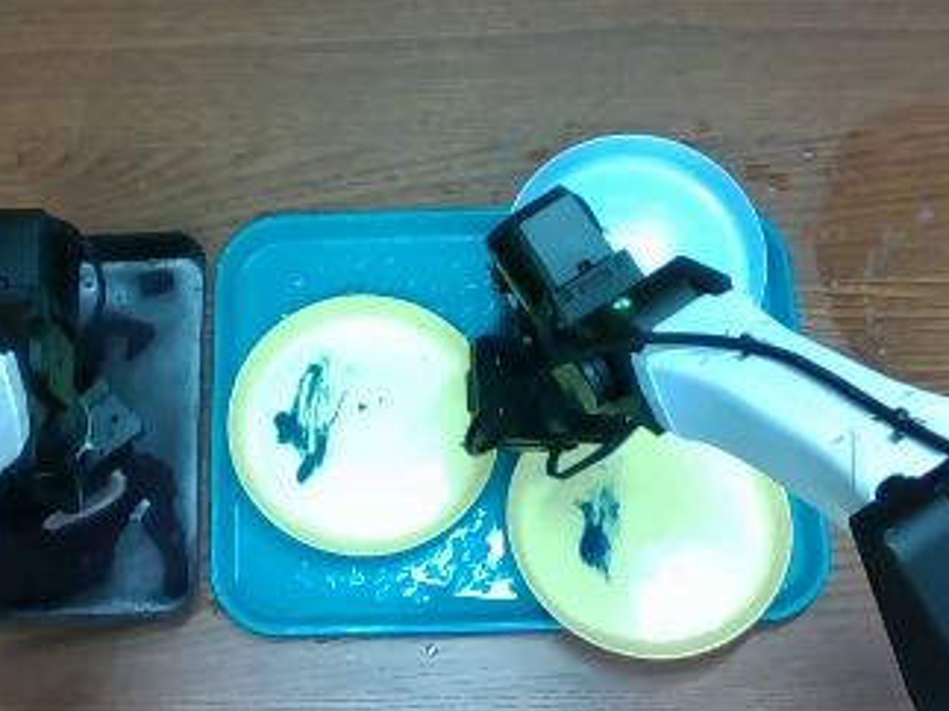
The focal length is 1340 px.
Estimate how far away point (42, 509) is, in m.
0.79
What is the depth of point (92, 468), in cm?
79.8
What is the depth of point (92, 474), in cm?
80.2
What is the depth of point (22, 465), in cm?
74.4
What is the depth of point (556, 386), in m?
0.77
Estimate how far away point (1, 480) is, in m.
0.79
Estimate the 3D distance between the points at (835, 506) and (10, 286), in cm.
42.3
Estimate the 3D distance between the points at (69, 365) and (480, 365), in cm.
26.0
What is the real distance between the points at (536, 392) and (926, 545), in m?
0.35
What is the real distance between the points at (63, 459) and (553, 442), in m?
0.29
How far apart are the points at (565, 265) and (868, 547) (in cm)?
28.1
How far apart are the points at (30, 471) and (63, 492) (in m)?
0.04
